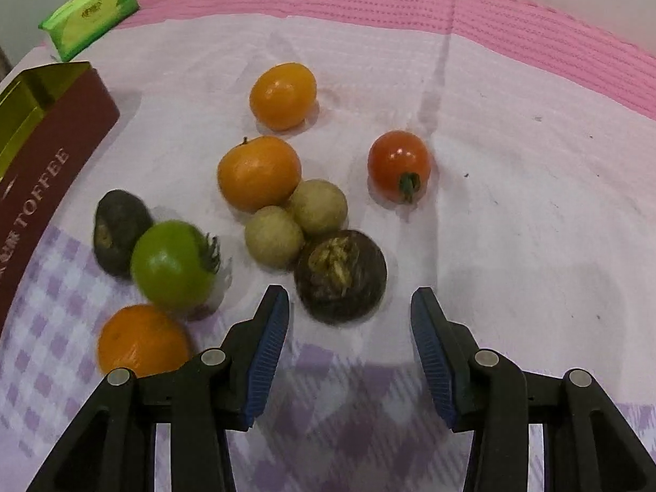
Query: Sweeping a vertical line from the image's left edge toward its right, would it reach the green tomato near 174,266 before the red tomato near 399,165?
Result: yes
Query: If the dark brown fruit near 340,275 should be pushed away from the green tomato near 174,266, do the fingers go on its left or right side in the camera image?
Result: left
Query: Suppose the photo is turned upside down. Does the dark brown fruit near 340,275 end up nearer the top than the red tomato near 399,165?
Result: yes
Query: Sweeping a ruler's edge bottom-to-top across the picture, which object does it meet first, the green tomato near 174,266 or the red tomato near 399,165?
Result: the green tomato
